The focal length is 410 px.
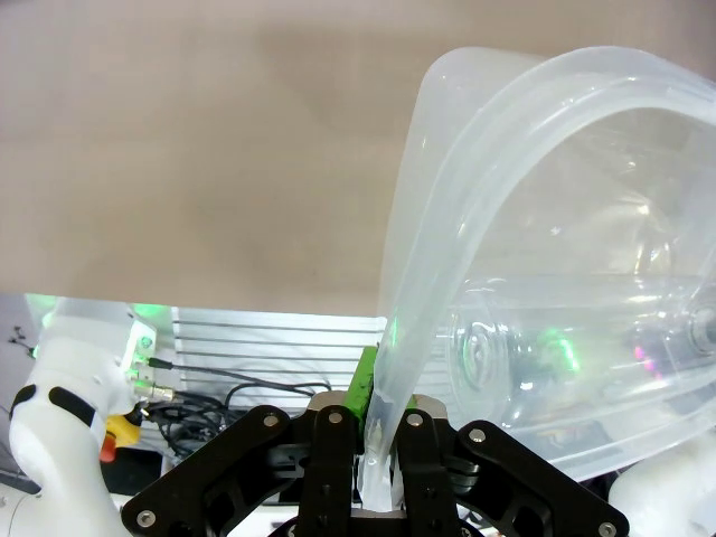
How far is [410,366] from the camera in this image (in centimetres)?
10.9

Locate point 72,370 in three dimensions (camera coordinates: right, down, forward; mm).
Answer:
(-321, 108, 367)

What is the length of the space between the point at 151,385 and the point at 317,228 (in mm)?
370

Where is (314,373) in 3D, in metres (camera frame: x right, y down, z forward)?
(-0.067, 0.154, 0.620)

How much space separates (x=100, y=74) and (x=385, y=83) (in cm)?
21.1

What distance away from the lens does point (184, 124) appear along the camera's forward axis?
0.262 m

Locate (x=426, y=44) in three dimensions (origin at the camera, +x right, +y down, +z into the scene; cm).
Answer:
(5.0, -16.6, 25.8)

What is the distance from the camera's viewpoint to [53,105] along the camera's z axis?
0.744 feet

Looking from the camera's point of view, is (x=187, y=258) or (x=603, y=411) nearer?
(x=603, y=411)

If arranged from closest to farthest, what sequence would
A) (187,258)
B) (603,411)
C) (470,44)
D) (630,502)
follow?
(603,411) → (470,44) → (187,258) → (630,502)

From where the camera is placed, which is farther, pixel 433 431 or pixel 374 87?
pixel 374 87

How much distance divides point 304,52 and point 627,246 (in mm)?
262

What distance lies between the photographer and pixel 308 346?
0.587 meters

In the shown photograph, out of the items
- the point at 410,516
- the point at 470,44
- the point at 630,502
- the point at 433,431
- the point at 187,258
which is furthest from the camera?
the point at 630,502

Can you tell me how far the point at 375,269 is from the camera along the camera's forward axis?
0.361 meters

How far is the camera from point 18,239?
0.277 meters

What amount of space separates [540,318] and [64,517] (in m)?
0.429

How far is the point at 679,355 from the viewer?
9.62 inches

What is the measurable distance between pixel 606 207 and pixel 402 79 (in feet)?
0.555

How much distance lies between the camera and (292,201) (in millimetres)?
312

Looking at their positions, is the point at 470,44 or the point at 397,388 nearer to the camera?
the point at 397,388

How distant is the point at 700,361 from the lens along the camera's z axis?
0.241 metres

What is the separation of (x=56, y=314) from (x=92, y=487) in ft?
0.796
